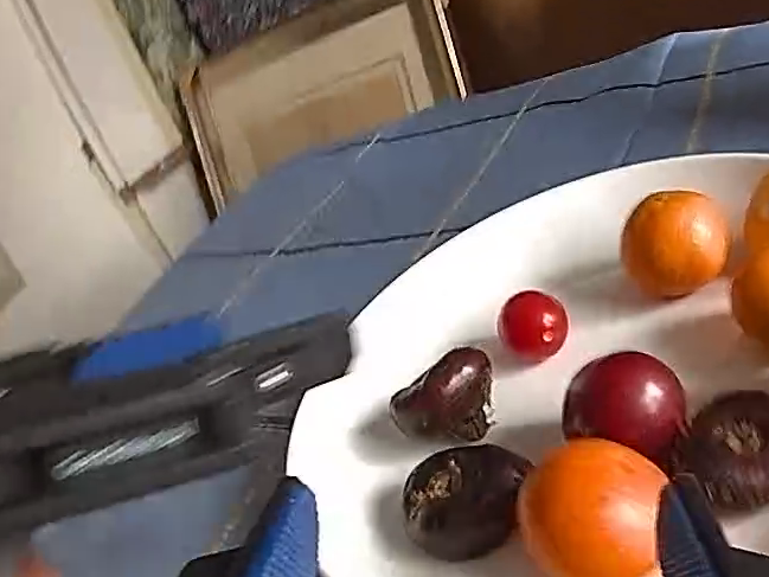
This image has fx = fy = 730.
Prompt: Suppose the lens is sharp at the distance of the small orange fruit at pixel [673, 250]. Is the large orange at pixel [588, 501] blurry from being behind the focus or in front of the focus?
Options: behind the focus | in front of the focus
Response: in front of the focus

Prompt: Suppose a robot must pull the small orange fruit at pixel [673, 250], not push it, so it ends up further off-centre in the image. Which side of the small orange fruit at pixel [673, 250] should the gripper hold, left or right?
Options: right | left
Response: right

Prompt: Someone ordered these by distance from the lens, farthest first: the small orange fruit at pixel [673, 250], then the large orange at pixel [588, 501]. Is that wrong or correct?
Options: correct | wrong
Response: correct

